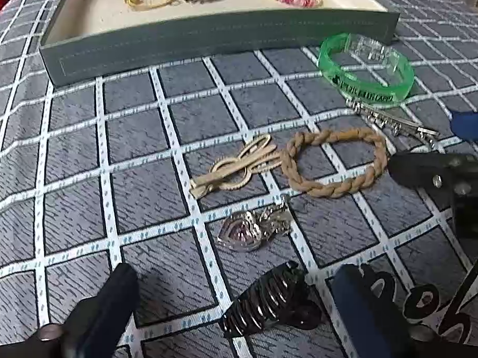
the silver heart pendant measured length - 0.034 metres
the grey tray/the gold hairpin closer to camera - the gold hairpin
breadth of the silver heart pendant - 0.016 metres
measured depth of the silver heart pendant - 0.135 metres
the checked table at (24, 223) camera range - 0.137 metres
